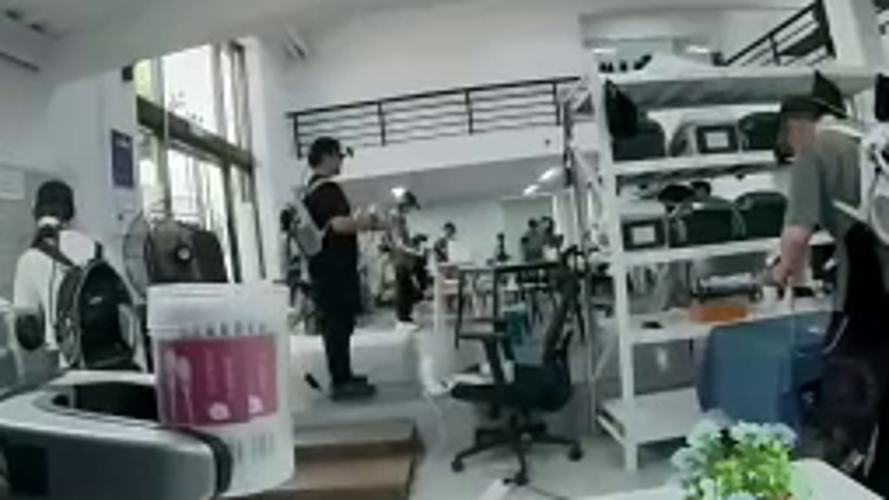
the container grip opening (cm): 4.7
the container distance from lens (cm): 17.9
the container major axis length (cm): 7.4
